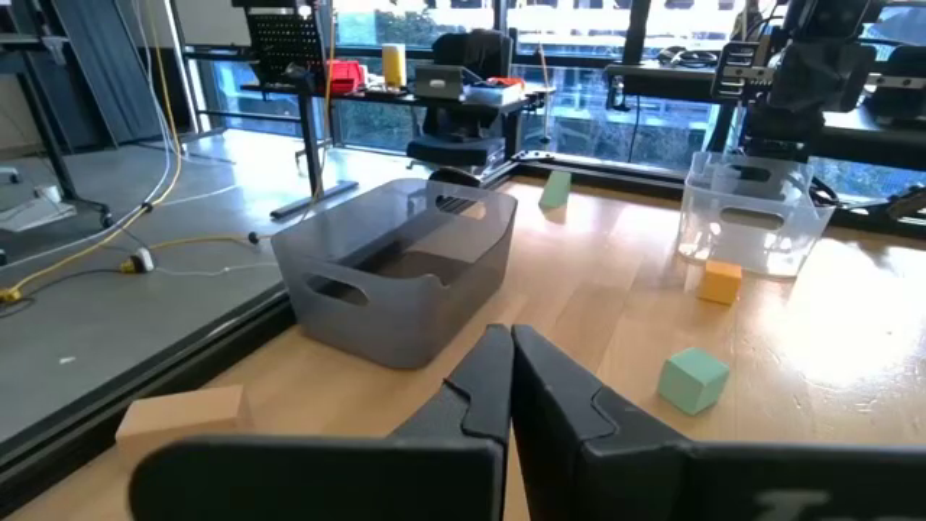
how wide is the teal block at x=696, y=374, more than 0.09 m? True or false?
=> False
Is it the teal block at x=696, y=374 or the white bin that's farther from the camera?
=> white bin
